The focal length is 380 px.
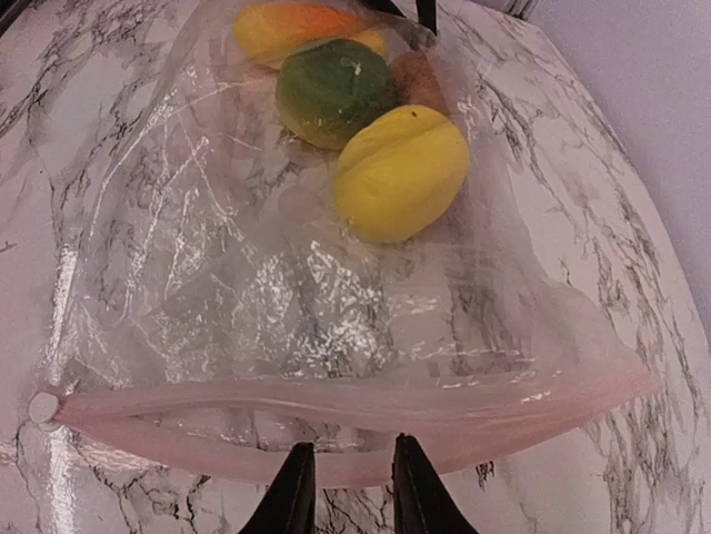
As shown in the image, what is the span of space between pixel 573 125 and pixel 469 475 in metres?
0.369

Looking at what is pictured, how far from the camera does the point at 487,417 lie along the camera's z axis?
0.183 meters

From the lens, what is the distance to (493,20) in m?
0.431

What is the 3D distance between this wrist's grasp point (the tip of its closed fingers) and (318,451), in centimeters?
7.4

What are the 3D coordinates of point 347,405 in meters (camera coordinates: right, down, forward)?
(0.000, 0.066, 0.171)

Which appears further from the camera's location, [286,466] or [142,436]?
[142,436]

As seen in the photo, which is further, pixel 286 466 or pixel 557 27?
pixel 557 27

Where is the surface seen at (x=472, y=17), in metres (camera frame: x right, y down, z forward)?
(0.167, -0.326, 0.416)

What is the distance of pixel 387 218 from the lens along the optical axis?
0.179 m

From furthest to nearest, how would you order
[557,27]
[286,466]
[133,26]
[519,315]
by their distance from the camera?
[557,27]
[133,26]
[519,315]
[286,466]

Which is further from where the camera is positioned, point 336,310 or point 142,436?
point 336,310

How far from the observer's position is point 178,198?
19.7cm

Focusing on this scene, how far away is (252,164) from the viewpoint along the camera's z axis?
21.9 cm

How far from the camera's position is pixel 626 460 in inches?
7.54

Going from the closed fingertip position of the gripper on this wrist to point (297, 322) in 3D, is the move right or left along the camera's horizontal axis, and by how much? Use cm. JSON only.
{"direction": "left", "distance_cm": 2.5}

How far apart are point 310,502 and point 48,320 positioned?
159 mm

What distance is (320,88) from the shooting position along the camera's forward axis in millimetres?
198

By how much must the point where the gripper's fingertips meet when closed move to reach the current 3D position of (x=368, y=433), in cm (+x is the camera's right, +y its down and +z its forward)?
(0.9, 2.7, 7.4)

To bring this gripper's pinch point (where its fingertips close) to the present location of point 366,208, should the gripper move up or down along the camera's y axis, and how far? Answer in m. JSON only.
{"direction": "up", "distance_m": 0.077}

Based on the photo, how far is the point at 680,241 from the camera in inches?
12.52

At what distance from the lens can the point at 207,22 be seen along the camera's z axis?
10.92 inches

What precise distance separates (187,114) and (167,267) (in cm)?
11.2

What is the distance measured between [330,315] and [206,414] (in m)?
0.077

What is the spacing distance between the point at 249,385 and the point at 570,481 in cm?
19.5

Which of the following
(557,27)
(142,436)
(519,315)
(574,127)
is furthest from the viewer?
(557,27)

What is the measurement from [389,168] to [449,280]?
0.081 m

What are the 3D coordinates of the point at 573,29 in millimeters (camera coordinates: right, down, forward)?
(344, -355, 433)
